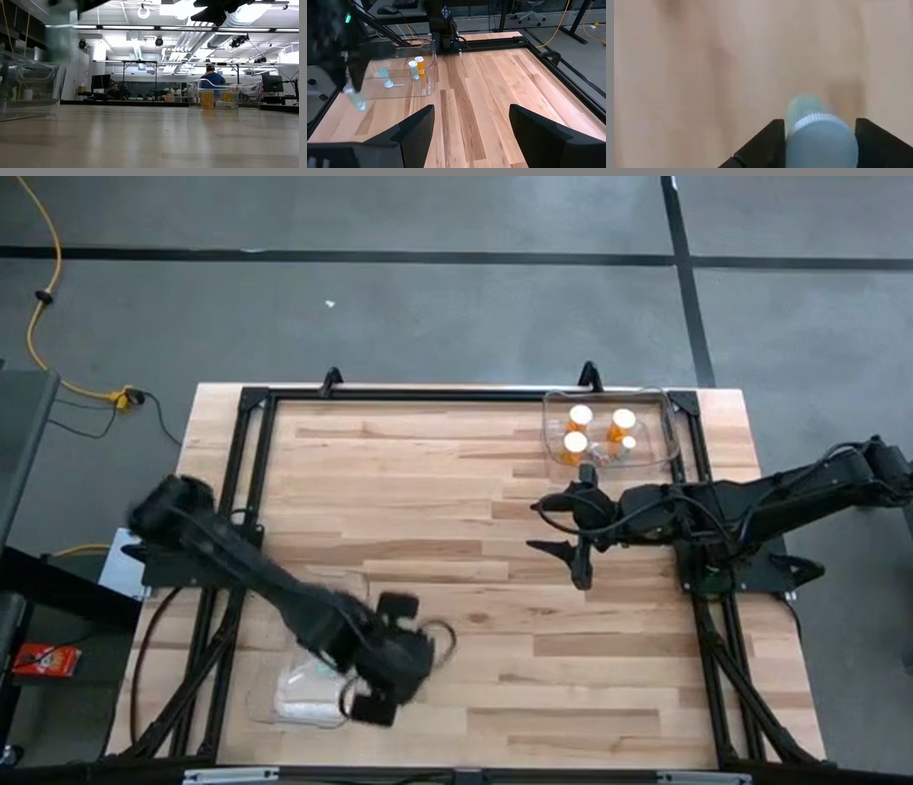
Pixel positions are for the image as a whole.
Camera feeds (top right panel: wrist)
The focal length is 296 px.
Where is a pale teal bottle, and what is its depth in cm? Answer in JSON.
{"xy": [811, 143], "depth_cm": 9.5}
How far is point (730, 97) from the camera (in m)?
0.228
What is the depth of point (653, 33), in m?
0.227
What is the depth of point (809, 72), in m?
0.228
